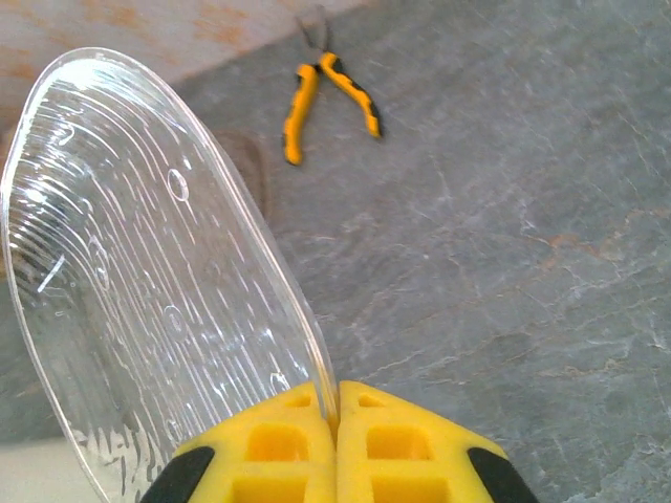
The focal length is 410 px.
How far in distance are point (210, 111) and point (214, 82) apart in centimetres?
3.5

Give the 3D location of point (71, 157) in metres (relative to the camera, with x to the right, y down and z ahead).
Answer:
(-0.083, -0.028, 0.127)

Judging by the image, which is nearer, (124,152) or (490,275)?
(124,152)

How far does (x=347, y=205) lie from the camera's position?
1.110ft

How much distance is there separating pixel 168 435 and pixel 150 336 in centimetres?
3.6

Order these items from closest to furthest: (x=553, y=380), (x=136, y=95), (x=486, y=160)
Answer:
(x=136, y=95) < (x=553, y=380) < (x=486, y=160)

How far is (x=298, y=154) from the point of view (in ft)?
1.18

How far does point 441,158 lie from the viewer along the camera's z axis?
0.32m

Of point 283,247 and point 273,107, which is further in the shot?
point 273,107

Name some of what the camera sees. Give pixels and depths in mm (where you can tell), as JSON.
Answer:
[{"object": "countertop", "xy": [503, 262], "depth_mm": 283}, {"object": "clear plate", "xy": [157, 283]}]

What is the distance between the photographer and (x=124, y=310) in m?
0.14

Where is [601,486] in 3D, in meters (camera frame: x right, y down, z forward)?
(0.151, 0.138, 0.235)

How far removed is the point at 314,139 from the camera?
0.37 meters

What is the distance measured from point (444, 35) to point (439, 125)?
8.5cm

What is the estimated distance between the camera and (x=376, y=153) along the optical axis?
0.34 m

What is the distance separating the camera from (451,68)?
334 millimetres

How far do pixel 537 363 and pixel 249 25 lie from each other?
391 mm

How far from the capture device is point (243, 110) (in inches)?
16.01
